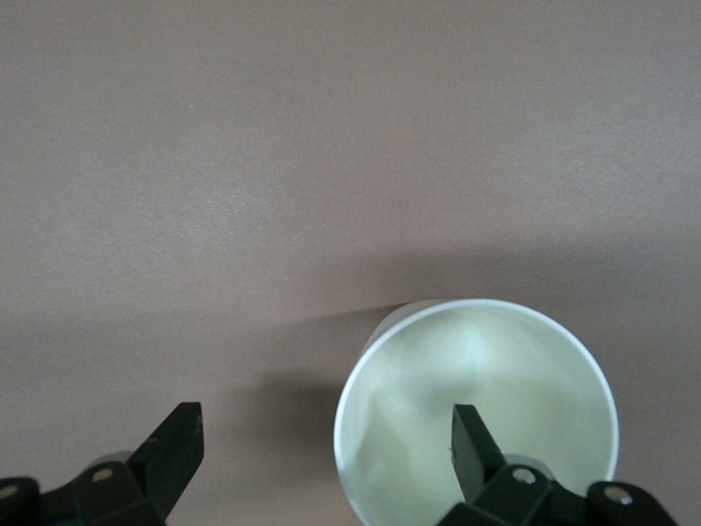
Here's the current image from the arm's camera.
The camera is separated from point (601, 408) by 5.5in.
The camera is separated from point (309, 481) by 7.9in.
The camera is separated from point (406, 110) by 7.6in.
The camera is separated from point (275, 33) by 7.6in.
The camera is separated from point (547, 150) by 7.6in.
